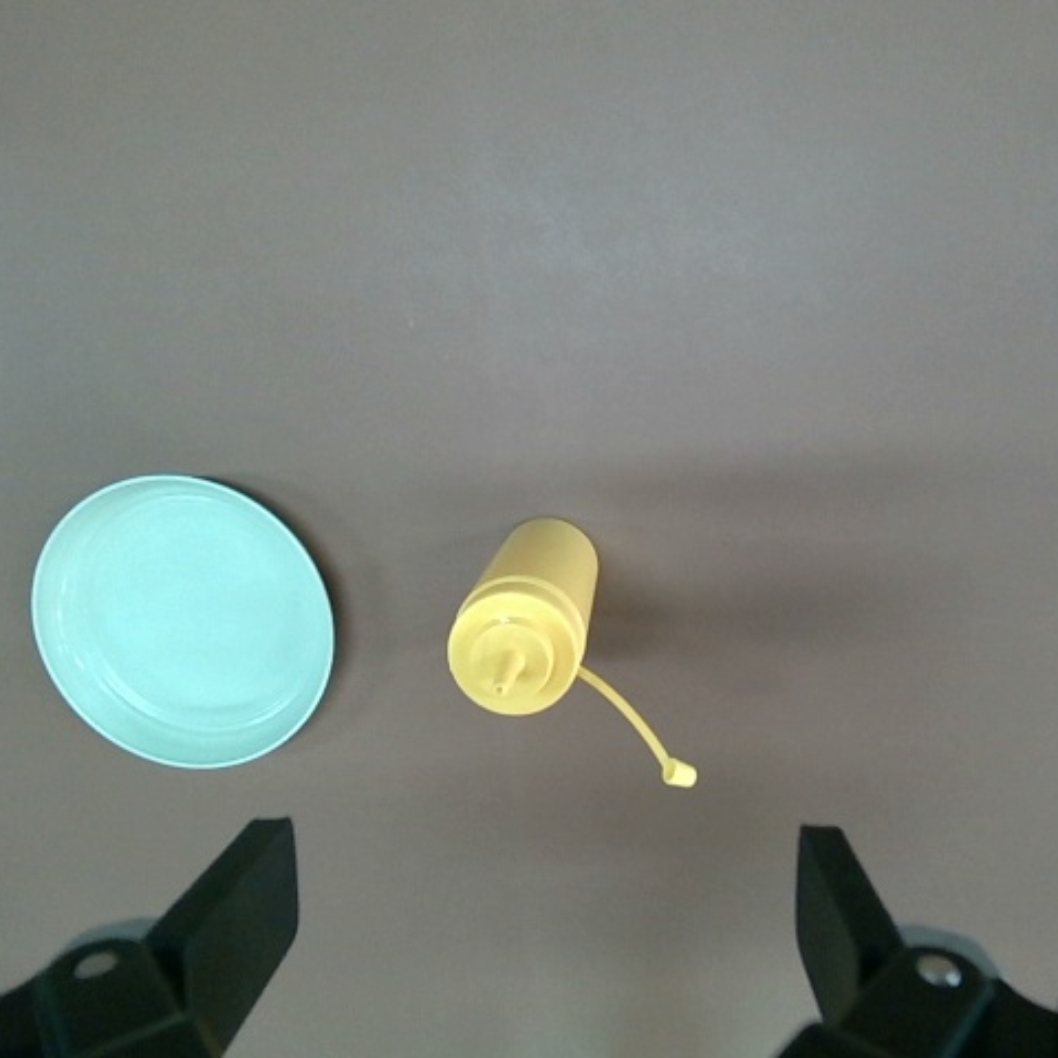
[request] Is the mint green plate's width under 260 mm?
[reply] Yes.
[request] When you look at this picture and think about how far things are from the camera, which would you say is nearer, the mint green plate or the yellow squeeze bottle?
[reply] The yellow squeeze bottle is closer.
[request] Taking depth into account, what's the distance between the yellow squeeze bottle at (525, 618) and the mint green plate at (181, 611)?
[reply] roughly 304 mm
